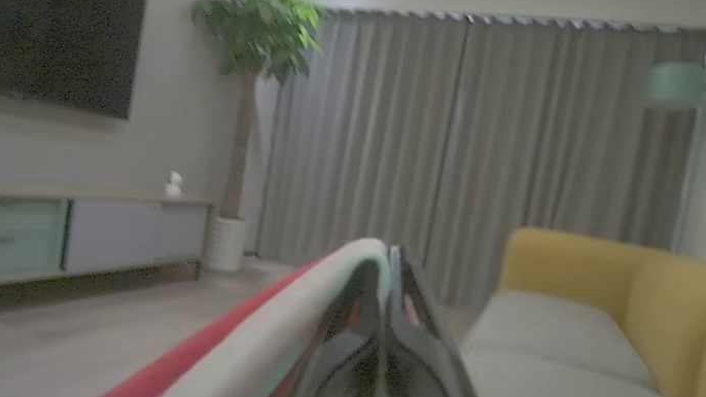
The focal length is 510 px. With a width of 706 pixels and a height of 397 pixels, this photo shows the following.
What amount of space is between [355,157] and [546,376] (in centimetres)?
282.1

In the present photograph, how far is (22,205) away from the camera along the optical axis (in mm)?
2029

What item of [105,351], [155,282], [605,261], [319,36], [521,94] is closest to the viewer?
[105,351]

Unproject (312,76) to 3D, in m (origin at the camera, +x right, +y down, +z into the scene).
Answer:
(-0.312, -0.945, 4.018)

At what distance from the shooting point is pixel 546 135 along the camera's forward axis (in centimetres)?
340.7

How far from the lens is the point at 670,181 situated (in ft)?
10.222

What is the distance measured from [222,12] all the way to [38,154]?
4.577 ft

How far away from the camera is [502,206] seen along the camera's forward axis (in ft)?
11.438

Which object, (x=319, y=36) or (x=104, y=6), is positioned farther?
(x=319, y=36)

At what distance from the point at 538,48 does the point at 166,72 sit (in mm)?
2404

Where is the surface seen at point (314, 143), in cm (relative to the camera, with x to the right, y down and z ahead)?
(-29.6, -42.4, 398.9)

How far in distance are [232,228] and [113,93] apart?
1.101 meters

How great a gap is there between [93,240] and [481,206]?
240.2cm

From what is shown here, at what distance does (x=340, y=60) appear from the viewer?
3947 millimetres

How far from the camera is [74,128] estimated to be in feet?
8.289

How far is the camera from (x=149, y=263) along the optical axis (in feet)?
8.779

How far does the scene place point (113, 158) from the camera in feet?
9.028

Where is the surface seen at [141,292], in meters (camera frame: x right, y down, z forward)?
(-1.081, 0.485, 2.630)

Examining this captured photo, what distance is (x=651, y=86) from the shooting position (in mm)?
2783

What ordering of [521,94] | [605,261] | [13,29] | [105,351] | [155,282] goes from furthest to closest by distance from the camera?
[521,94] > [155,282] > [605,261] > [13,29] > [105,351]

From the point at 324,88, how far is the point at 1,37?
7.326ft

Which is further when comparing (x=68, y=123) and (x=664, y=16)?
(x=664, y=16)

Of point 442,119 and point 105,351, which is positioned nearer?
point 105,351
